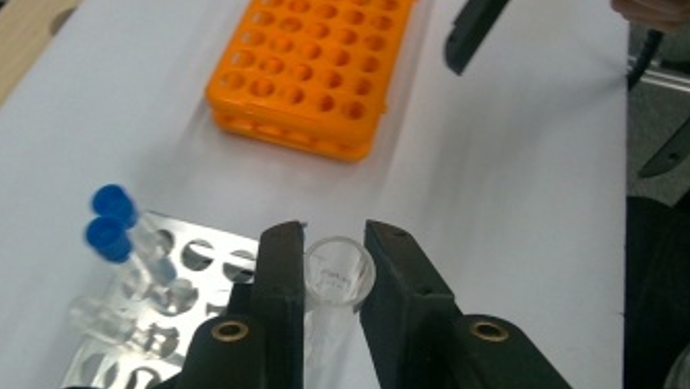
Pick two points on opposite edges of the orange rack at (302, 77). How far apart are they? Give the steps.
True span: about 12.2 cm
Edges: (235, 32), (391, 75)
Apparent span = sqrt((391 - 235)^2 + (75 - 32)^2) = 162 px
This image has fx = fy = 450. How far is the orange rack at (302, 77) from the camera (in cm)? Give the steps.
Depth = focal length * true span / apparent span = 450 * 12.2 / 162 = 33.9 cm
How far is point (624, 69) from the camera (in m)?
0.382
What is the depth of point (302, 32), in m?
0.340
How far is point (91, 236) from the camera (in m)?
0.185
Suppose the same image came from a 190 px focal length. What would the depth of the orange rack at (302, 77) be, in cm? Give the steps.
Depth = focal length * true span / apparent span = 190 * 12.2 / 162 = 14.3 cm
